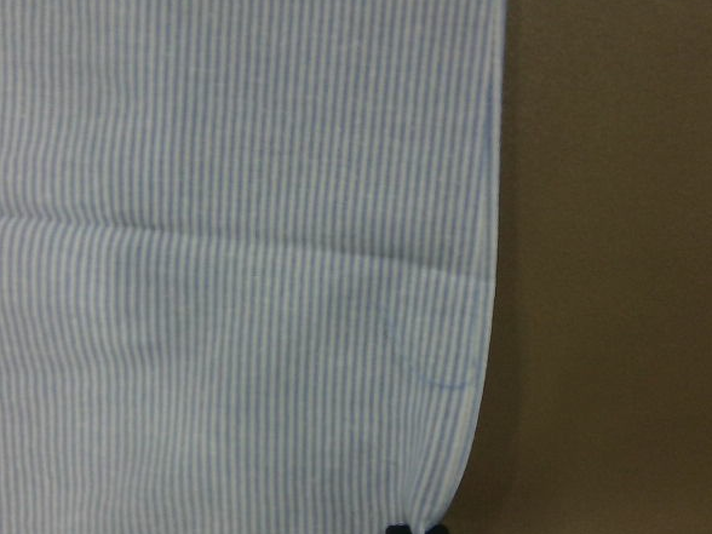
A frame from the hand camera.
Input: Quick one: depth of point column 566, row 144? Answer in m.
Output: around 0.14 metres
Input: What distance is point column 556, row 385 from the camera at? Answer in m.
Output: around 0.15 metres
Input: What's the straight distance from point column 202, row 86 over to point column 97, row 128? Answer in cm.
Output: around 3 centimetres
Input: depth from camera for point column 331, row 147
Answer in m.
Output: around 0.15 metres
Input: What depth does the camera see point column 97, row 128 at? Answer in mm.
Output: around 149 millimetres
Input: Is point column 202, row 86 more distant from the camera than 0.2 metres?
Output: no
